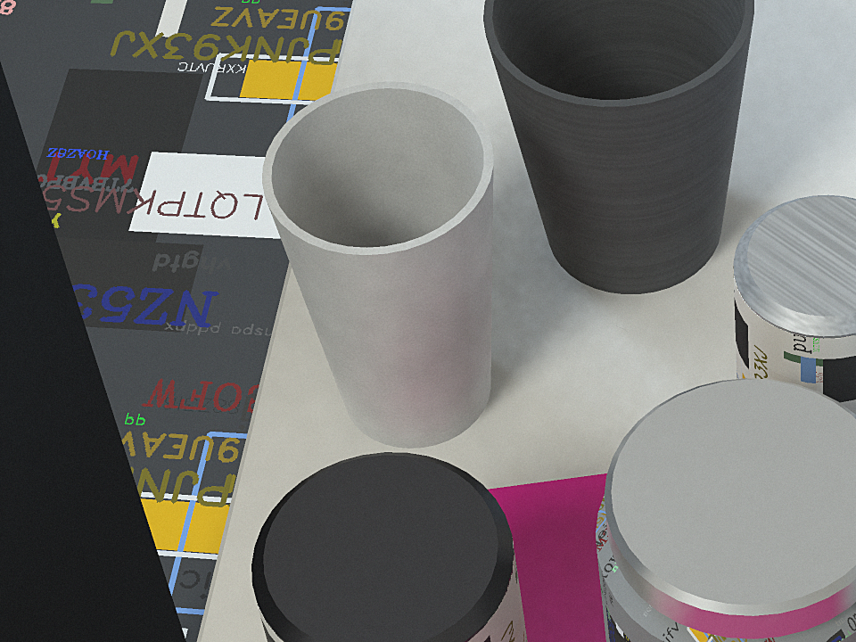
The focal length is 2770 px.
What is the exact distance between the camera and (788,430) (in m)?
0.744

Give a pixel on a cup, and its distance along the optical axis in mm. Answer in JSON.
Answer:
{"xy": [628, 157], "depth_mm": 897}

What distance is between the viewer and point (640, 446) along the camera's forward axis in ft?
2.447

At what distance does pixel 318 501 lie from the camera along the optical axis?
786 mm

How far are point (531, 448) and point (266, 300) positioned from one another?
0.884 metres

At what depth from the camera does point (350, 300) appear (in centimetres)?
86.4

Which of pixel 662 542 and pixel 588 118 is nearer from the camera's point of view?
pixel 662 542

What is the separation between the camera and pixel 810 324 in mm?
779

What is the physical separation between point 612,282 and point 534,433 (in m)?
0.065

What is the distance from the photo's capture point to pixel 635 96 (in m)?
0.979

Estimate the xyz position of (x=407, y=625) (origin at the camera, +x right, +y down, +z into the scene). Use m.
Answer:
(-0.006, 0.083, 0.756)

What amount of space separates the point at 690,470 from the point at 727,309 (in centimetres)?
22.5

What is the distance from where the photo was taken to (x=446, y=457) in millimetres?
930

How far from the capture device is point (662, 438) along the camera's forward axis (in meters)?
0.747

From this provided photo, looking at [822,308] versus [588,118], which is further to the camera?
[588,118]

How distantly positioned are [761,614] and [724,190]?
0.879ft

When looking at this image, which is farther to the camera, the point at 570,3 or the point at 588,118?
the point at 570,3

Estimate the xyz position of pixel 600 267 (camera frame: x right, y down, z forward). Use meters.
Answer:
(0.060, -0.019, 0.956)
